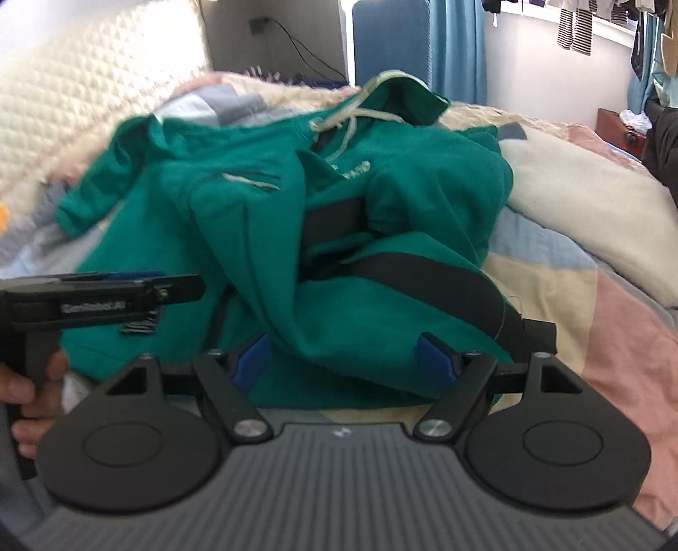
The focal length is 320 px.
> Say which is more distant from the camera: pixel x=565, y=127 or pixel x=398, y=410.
pixel x=565, y=127
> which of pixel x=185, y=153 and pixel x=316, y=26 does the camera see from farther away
pixel x=316, y=26
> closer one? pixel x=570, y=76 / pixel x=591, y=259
pixel x=591, y=259
